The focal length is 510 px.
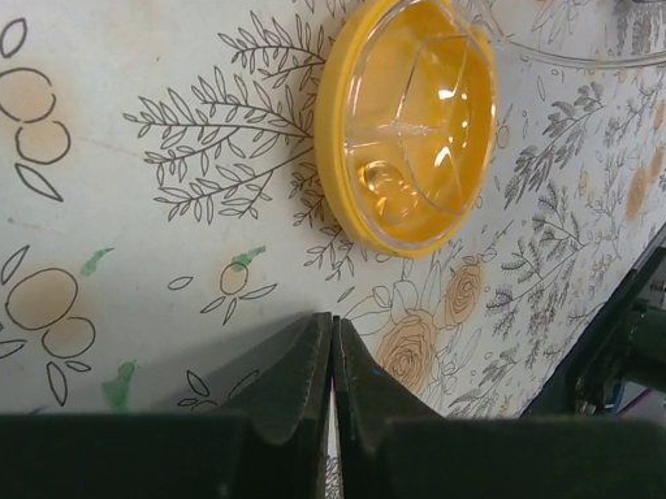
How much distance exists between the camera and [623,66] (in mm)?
279

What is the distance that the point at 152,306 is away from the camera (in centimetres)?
11.2

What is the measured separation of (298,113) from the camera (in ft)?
0.424

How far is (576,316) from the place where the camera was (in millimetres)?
320

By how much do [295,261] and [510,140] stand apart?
0.387 feet

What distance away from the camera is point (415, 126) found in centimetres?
15.4

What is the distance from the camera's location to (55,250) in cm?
9.5

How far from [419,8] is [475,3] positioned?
0.055m

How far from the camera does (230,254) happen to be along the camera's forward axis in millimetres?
124

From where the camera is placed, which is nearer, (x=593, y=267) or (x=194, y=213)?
(x=194, y=213)

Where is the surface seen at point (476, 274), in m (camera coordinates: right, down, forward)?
(0.060, 0.011, 0.213)

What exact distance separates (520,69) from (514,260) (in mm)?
84

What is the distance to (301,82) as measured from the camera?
128 millimetres

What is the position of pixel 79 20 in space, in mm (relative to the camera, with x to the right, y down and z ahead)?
(-45, -40, 91)

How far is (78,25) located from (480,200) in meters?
0.154

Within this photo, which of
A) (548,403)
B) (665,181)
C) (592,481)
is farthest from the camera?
(665,181)

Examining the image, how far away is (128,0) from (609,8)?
24.4cm

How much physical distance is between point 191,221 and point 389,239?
5.3cm

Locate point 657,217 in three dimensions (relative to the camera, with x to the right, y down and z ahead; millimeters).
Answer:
(263, -26, 409)

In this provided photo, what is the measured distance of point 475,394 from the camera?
9.38 inches

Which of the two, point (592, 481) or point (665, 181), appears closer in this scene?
point (592, 481)

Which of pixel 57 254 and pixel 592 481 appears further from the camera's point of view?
pixel 57 254

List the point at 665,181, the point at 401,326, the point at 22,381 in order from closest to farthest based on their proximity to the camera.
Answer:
the point at 22,381, the point at 401,326, the point at 665,181
